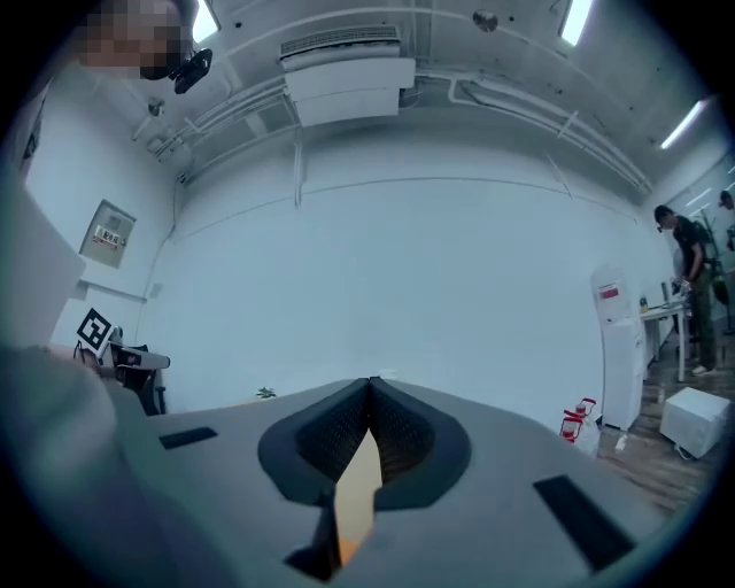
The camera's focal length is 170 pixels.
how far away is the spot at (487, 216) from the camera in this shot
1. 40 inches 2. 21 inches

1

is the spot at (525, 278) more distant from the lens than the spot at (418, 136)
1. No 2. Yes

1

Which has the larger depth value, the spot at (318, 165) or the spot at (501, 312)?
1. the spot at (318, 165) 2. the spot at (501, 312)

1

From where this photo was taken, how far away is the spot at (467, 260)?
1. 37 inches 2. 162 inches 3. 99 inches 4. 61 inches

1

